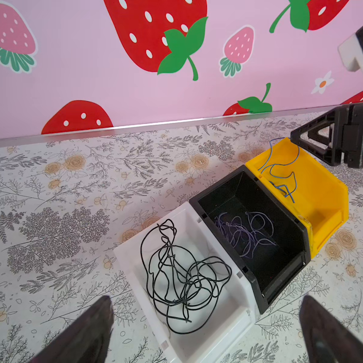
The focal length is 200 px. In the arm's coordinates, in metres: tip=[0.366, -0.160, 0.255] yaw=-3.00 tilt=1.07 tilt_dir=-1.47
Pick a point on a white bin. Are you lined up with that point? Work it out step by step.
White bin: pixel (127, 251)
Going straight down, the gripper lands at: (192, 329)
Gap right in the picture ≈ -0.091 m
Gap up in the picture ≈ 0.079 m
Picture right, in the arm's axes = (cos(yaw), sin(yaw)) = (cos(-3.00), sin(-3.00)) = (-0.990, -0.141)
Picture up, in the arm's axes = (-sin(yaw), cos(yaw)) = (0.141, -0.990)
Move = gap right × picture right + gap up × picture up = -0.091 × (-0.990, -0.141) + 0.079 × (0.141, -0.990) = (0.101, -0.065) m
New position = tip + move = (0.366, -0.160) + (0.101, -0.065) = (0.467, -0.225) m
Distance to move = √(0.101² + (-0.065)²) = 0.120 m
Lined up (within 0.02 m)? 0.120 ≥ 0.02, so no
